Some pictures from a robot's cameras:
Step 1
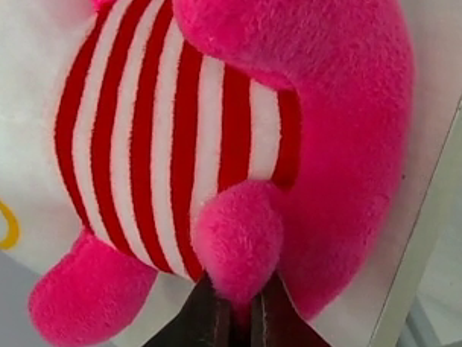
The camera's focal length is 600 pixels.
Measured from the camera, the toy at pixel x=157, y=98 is 152 mm away.
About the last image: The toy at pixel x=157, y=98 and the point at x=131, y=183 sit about 23 mm from each other.
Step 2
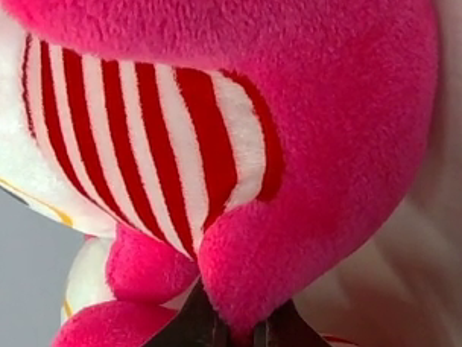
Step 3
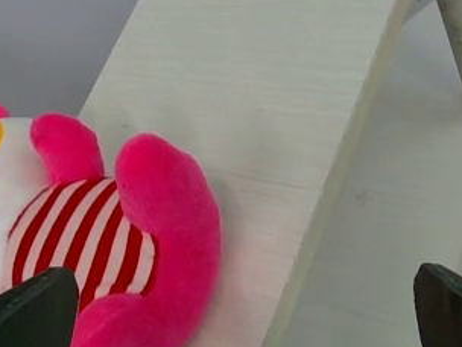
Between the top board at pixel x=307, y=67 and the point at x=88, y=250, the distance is 156 mm.
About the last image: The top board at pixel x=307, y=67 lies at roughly 330 mm from the camera.
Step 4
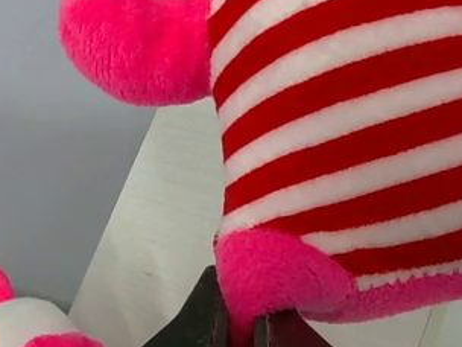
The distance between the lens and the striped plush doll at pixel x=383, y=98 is 107 mm.
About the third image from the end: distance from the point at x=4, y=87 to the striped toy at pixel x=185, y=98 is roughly 57 mm
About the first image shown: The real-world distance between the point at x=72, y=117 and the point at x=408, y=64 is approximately 89 mm.
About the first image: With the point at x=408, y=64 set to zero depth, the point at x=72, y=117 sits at 22 mm.
